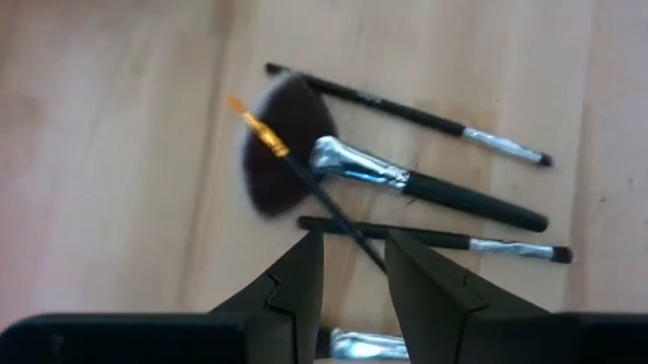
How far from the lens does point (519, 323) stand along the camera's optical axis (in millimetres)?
45

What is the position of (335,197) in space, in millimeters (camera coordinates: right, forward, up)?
(4, 161, -6)

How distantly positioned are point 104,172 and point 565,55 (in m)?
0.242

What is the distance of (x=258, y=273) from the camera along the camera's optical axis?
0.158 m

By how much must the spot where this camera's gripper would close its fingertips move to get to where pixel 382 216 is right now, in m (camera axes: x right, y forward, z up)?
(0.017, 0.052, 0.003)

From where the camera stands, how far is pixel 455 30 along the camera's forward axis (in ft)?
0.556

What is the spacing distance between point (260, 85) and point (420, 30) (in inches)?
3.44

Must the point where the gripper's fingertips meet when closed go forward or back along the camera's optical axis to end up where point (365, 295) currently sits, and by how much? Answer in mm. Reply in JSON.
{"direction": "forward", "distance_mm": 49}

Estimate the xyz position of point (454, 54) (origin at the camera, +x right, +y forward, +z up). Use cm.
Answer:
(6.6, 16.8, 6.8)

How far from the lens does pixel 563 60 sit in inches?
6.68

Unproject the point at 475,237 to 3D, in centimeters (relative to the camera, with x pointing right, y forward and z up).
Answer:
(7.3, 16.1, -2.6)

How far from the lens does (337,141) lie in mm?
157

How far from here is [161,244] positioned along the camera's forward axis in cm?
15.8

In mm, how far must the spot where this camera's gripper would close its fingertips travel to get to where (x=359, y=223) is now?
49

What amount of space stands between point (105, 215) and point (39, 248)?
0.034 meters

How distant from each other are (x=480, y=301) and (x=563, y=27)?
0.180 metres

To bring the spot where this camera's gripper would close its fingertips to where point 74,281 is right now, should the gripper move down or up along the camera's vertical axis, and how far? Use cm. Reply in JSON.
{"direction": "down", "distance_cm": 2.7}

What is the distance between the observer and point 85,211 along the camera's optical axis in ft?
0.519

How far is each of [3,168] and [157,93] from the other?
82mm

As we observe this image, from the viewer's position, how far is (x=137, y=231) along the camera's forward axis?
6.23 inches

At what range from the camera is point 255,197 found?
0.524 ft
